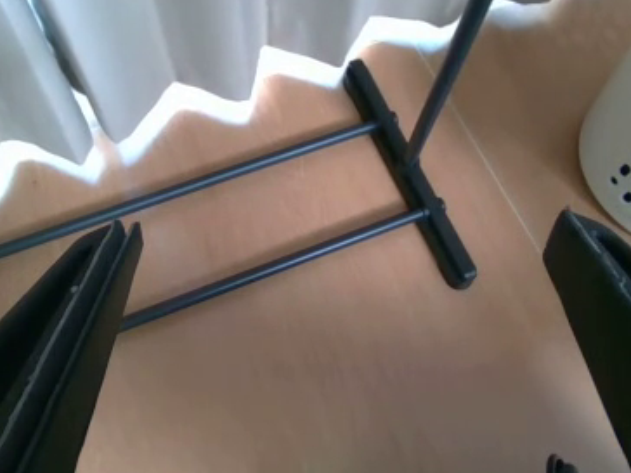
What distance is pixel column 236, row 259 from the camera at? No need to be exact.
82 cm
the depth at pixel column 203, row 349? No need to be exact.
77 cm
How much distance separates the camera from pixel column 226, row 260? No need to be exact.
82 cm
